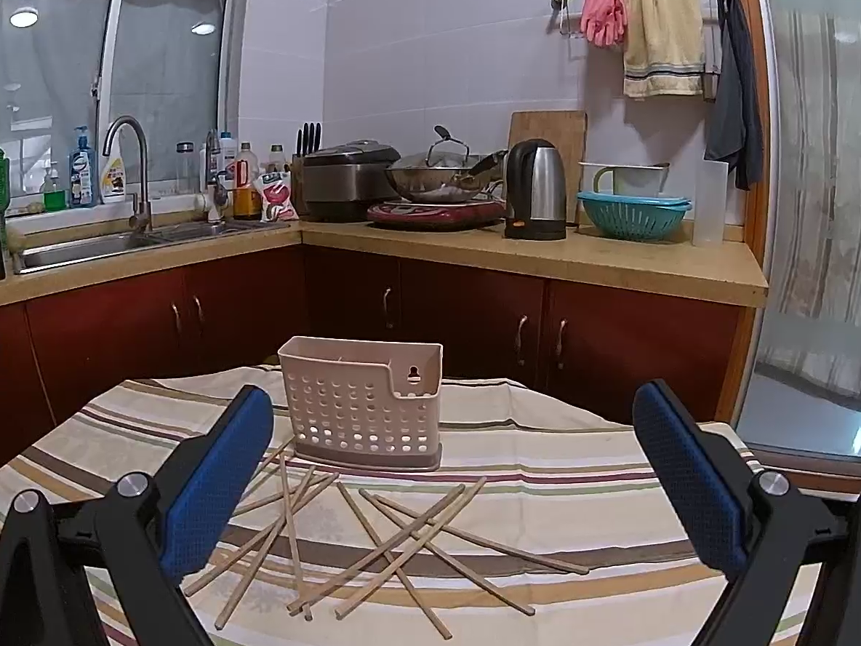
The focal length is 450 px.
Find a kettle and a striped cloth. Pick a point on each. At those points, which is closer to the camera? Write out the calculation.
Kettle: at (536, 179), depth ≈ 97.9 cm
Striped cloth: at (572, 487), depth ≈ 45.6 cm
Depths: 45.6 < 97.9
Closer: striped cloth
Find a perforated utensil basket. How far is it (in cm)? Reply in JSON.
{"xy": [362, 402], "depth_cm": 47.4}
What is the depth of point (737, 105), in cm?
93.3
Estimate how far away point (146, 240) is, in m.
1.011
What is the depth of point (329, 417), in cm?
48.3
